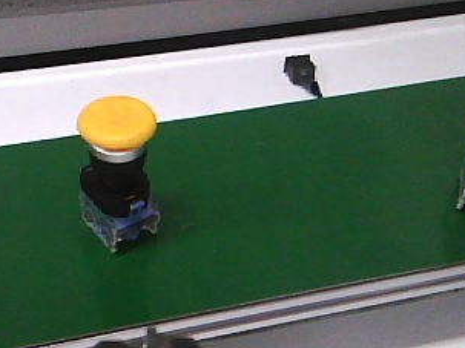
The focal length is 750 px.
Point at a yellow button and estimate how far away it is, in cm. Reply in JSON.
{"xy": [114, 123], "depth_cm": 34.1}
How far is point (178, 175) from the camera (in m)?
0.438
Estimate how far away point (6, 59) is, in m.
0.630
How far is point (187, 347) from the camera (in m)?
0.115
